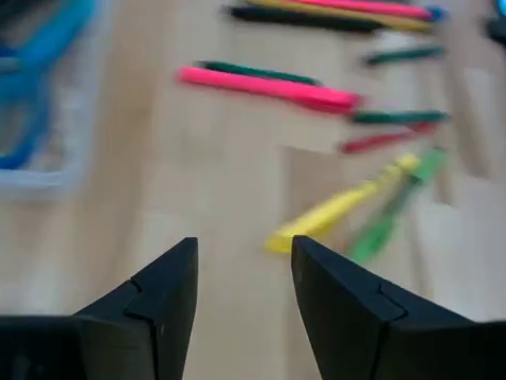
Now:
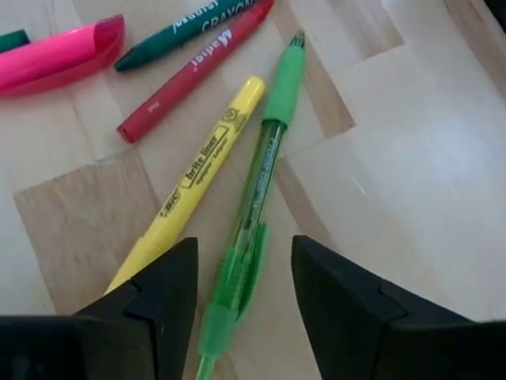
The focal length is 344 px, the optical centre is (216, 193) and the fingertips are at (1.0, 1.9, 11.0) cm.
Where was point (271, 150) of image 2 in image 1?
[411, 190]
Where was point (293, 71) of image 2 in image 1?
[432, 162]
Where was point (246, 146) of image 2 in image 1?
[397, 182]
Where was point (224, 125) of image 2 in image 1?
[392, 166]
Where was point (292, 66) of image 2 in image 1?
[432, 159]
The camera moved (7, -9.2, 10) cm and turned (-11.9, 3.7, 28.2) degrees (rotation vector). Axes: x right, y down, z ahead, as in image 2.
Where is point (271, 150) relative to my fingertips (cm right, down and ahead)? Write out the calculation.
In image 1: (411, 190)
Lens distortion: small
Without the rotation = (411, 190) rotated by (11.9, -3.7, -28.2) degrees = (350, 32)
Shift in y = 32 − 150 = -118 px
Pixels from centre = 32 − 193 = -161 px
Depth = (focal length × move down − pixels from centre × move ahead) ÷ shift = (344 × (-9.2) − (-161) × 10) ÷ (-118) = (-3164.8 − (-1610)) ÷ (-118) = -1554.8 ÷ (-118) = 13.2 cm
Right of the camera = (x − centre x) × depth ÷ focal length = (271 − 216) × 13.2 ÷ 344 = 2.1 cm
Down from the camera = (y − centre y) × depth ÷ focal length = (150 − 193) × 13.2 ÷ 344 = -1.7 cm
From the fingertips = (right, down, depth) − fingertips = (2.1, -1.7, 13.2) − (1.0, 1.9, 11.0) = (1.1, -3.6, 2.2) cm
Between the fingers? no
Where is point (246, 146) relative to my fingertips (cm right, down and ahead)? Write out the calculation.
In image 1: (397, 182)
Lens distortion: small
Without the rotation = (397, 182) rotated by (11.9, -3.7, -28.2) degrees = (335, 31)
Shift in y = 31 − 146 = -115 px
Pixels from centre = 31 − 193 = -162 px
Depth = (focal length × move down − pixels from centre × move ahead) ÷ shift = (344 × (-9.2) − (-162) × 10) ÷ (-115) = (-3164.8 − (-1620)) ÷ (-115) = -1544.8 ÷ (-115) = 13.4 cm
Right of the camera = (x − centre x) × depth ÷ focal length = (246 − 216) × 13.4 ÷ 344 = 1.2 cm
Down from the camera = (y − centre y) × depth ÷ focal length = (146 − 193) × 13.4 ÷ 344 = -1.8 cm
From the fingertips = (right, down, depth) − fingertips = (1.2, -1.8, 13.4) − (1.0, 1.9, 11.0) = (0.2, -3.7, 2.4) cm
Between the fingers? no
